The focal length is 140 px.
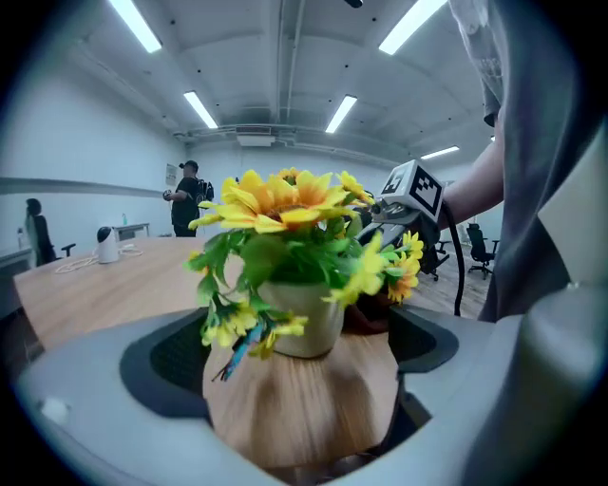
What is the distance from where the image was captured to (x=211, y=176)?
3.649 m

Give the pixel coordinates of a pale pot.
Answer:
[305, 319]

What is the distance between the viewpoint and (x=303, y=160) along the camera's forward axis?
403.0 centimetres

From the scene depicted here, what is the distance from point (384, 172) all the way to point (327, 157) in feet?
7.240

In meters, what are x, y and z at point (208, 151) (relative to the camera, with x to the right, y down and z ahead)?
(-2.916, -2.702, 3.486)

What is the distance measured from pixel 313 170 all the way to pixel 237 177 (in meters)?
2.290

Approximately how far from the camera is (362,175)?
4393 millimetres

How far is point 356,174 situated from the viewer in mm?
4356

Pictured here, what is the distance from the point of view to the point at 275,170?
3.953 m

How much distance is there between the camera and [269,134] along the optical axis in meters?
3.109

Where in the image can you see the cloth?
[366,319]

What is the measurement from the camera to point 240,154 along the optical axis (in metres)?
3.696

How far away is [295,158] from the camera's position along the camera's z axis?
3.984 m

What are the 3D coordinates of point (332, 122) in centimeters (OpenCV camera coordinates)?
(61.4, -248.3, 251.3)
